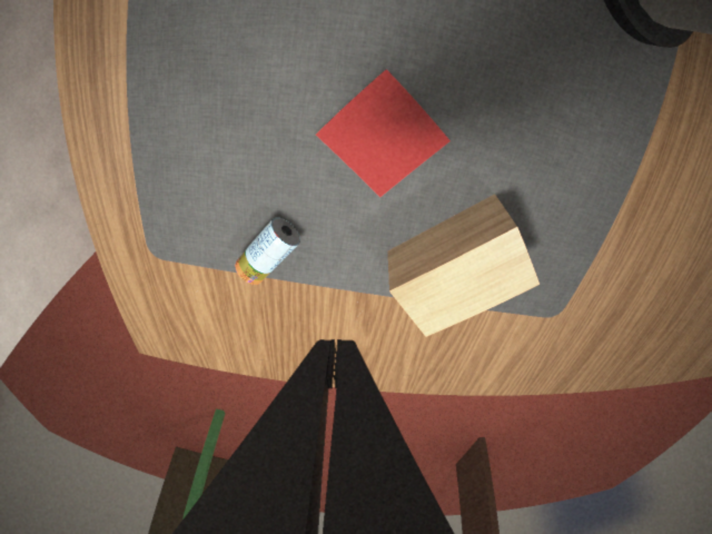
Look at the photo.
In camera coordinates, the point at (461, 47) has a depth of 171 millimetres.
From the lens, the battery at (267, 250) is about 234 millimetres away.
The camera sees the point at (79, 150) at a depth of 213 millimetres.
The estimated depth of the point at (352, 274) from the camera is 275 millimetres.
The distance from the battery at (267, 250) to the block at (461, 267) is 130 millimetres.
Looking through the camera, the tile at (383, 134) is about 206 millimetres away.
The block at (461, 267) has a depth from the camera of 208 millimetres.
